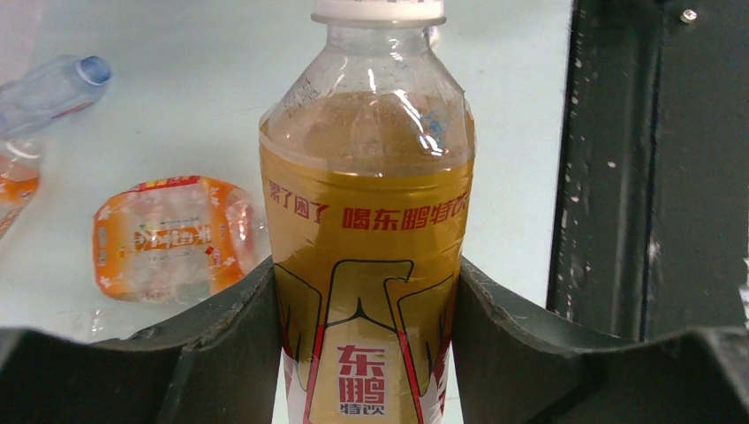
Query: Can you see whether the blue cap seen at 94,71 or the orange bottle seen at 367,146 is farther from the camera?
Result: The blue cap.
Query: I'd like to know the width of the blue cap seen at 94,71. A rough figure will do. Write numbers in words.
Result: Three centimetres.
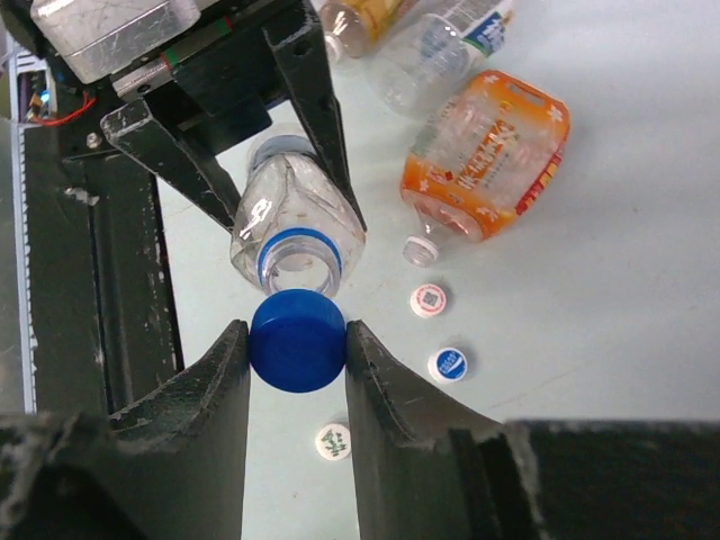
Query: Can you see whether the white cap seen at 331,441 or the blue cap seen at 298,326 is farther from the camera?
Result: The white cap.
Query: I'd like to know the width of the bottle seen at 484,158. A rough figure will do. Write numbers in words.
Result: Fifteen centimetres.
